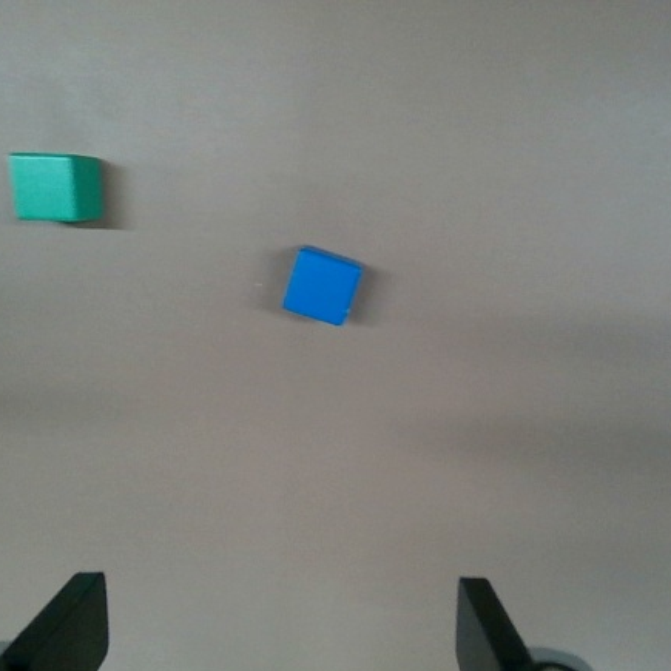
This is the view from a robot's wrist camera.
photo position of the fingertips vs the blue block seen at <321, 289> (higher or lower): lower
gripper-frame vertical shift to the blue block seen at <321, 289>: 89 mm up
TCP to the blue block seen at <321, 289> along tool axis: 318 mm
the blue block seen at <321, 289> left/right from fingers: 9 mm to the right
